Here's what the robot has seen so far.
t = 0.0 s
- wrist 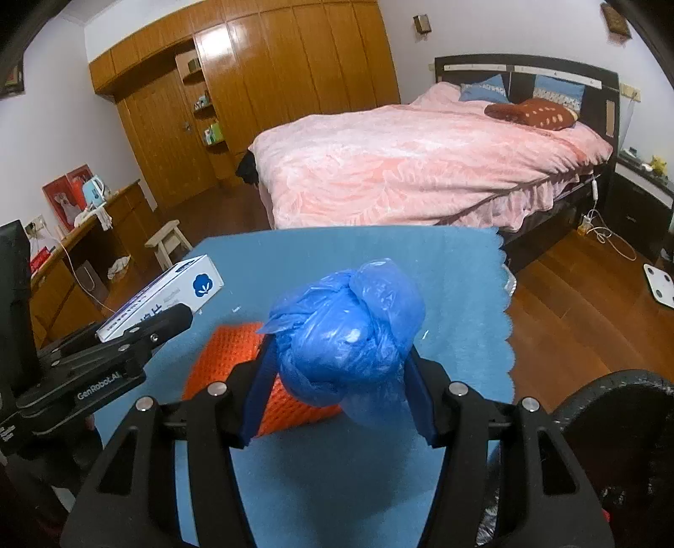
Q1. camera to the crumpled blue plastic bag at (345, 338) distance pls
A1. Around 9.6 centimeters

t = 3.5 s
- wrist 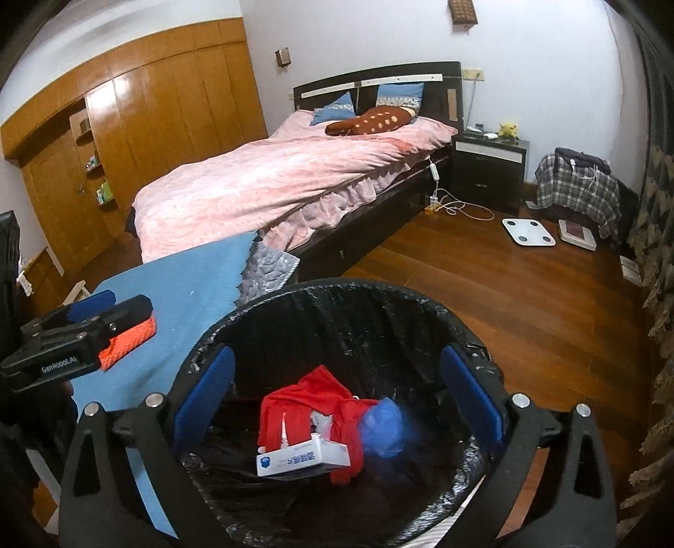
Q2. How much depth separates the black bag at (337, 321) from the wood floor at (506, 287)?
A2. Around 58.8 centimeters

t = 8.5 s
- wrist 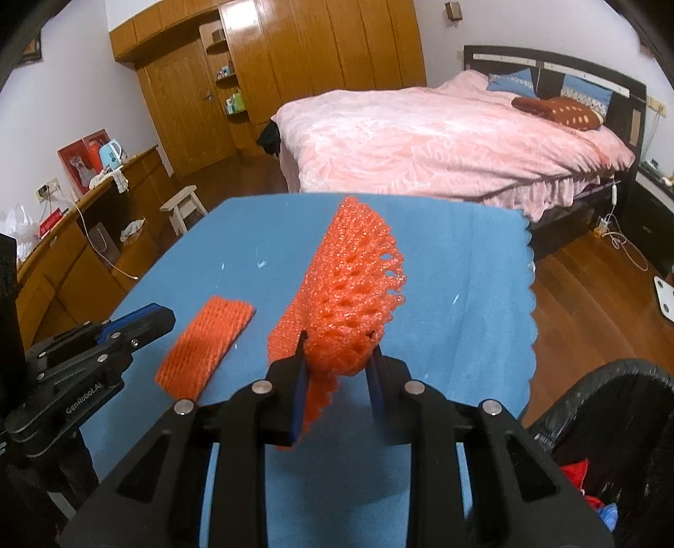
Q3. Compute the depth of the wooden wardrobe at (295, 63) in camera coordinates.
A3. Around 208.8 centimeters

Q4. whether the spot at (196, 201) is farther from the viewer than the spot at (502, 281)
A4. Yep

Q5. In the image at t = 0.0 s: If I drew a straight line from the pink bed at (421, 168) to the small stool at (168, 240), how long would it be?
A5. Around 174.0 centimeters

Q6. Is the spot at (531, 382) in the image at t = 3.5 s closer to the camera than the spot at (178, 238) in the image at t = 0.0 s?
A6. Yep

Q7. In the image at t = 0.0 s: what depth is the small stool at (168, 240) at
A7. Around 156.8 centimeters

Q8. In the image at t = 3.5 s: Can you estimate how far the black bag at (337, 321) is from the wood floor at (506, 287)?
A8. Around 93.0 centimeters

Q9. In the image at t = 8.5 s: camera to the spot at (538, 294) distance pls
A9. Around 75.0 centimeters

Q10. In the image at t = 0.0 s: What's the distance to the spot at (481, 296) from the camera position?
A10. Around 25.7 centimeters

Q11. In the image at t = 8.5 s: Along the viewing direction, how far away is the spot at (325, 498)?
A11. Around 13.3 centimeters

